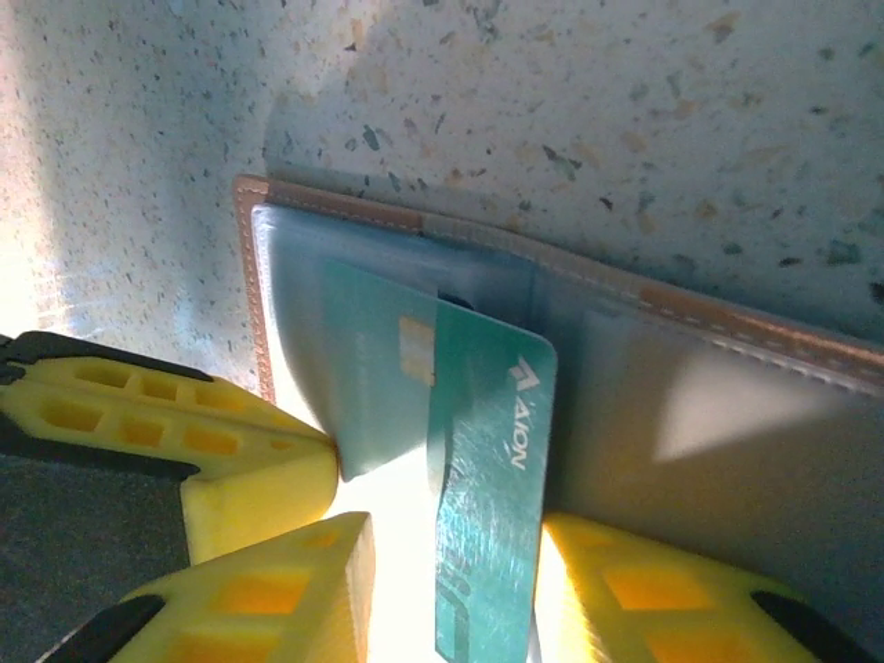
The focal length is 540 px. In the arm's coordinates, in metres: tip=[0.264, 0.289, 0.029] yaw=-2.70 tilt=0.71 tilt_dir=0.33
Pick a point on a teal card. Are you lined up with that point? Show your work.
Teal card: at (491, 413)
Spot straight below the gripper: (468, 524)
Gap right in the image ≈ 0.005 m
Gap up in the image ≈ 0.024 m
Image right, in the arm's axes = (cos(yaw), sin(yaw)) = (cos(-2.70), sin(-2.70)) = (-0.904, -0.427)
Image up, in the arm's axes = (-sin(yaw), cos(yaw)) = (0.427, -0.904)
Move = gap right × image right + gap up × image up = 0.005 × (-0.904, -0.427) + 0.024 × (0.427, -0.904) = (0.006, -0.024) m
Target = tip + move = (0.264, 0.289) + (0.006, -0.024) = (0.270, 0.265) m
Distance to move = √(0.006² + (-0.024)²) = 0.025 m
Lined up (within 0.02 m)? 0.025 ≥ 0.02, so no
